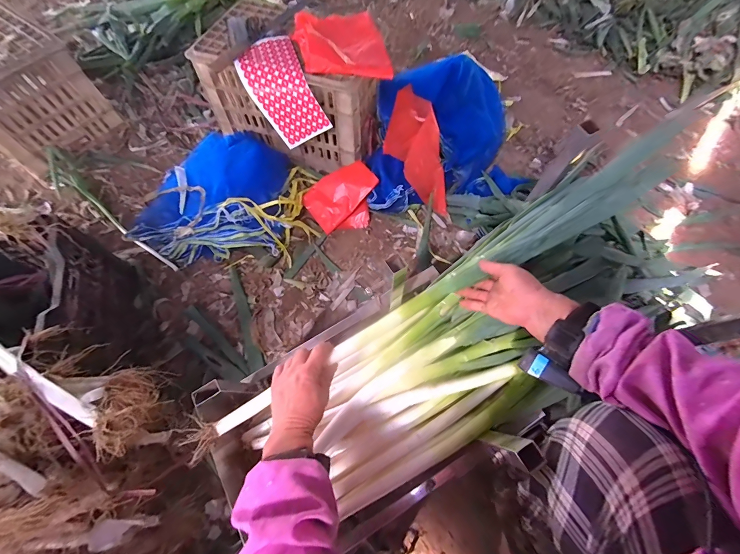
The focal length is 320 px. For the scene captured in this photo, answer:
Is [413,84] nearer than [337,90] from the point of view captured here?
No

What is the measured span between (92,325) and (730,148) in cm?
206.5

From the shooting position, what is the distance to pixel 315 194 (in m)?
0.965

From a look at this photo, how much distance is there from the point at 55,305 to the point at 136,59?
115.0 centimetres

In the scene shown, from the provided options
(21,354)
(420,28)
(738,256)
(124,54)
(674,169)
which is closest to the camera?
(21,354)

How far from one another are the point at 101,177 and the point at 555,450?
140.4 centimetres

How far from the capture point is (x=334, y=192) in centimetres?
96.1

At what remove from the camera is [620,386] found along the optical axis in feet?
1.057

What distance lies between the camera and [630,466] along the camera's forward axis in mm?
289

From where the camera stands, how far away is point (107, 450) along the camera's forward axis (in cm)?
43.1

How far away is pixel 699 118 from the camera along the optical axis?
1.239 m

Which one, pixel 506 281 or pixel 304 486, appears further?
pixel 506 281

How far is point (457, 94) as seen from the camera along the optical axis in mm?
991

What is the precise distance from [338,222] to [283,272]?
222 millimetres

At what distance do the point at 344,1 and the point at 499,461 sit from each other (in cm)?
201.5

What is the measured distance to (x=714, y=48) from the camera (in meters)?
1.268

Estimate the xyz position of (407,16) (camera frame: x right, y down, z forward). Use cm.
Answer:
(18.2, -124.8, 152.8)

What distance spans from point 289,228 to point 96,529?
719 millimetres

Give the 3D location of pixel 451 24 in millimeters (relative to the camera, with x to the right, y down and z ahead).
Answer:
(380, -1181, 1489)

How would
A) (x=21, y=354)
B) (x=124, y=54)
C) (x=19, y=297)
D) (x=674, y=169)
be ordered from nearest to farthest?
(x=21, y=354) < (x=19, y=297) < (x=674, y=169) < (x=124, y=54)

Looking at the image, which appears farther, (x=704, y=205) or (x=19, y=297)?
(x=704, y=205)

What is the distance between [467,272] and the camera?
50.3 centimetres

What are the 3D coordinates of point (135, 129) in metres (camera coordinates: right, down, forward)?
(-0.815, -0.513, 1.106)
